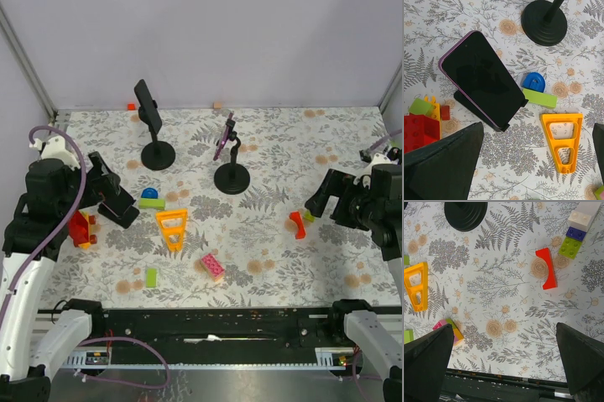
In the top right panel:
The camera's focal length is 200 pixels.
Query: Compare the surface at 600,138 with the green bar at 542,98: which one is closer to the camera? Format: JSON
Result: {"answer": "surface at 600,138"}
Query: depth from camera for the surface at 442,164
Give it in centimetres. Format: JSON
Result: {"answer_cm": 9.6}
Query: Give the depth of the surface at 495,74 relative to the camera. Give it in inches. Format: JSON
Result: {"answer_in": 11.6}
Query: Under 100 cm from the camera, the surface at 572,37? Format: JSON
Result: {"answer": true}
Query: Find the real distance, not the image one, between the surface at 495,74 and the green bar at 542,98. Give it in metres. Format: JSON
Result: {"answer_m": 0.143}
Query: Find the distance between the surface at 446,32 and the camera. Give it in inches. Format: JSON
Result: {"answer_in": 16.7}
